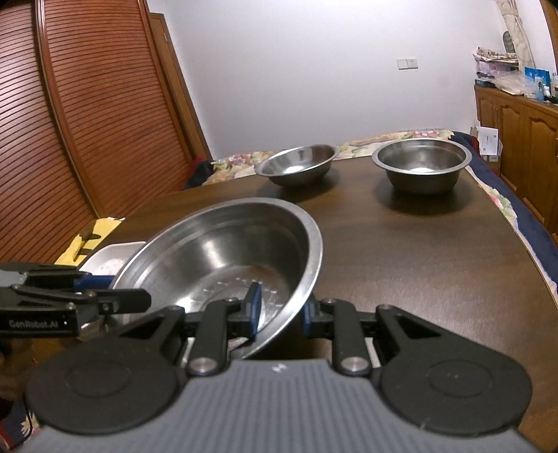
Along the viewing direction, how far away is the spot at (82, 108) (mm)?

The camera is 719 millimetres from the spot at (82, 108).

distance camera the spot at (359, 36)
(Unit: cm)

Approximately 148.3 centimetres.

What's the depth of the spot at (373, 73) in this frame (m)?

I'd estimate 1.628 metres.

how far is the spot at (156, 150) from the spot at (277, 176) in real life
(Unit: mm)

About 1075 millimetres.

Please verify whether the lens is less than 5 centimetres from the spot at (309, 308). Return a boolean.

false

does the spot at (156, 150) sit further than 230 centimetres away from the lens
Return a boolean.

false

